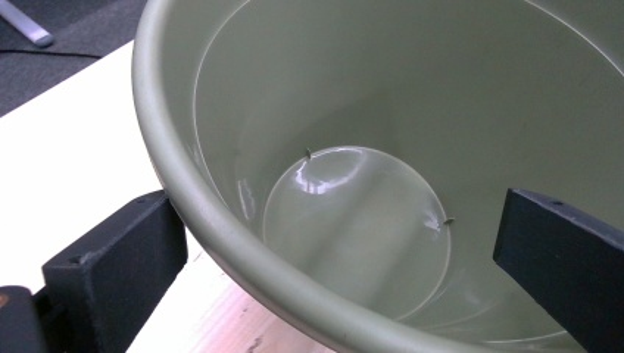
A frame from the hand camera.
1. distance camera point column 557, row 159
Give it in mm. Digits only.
170
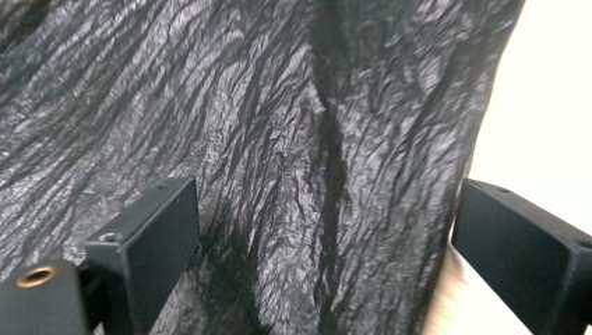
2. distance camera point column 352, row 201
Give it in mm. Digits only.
125
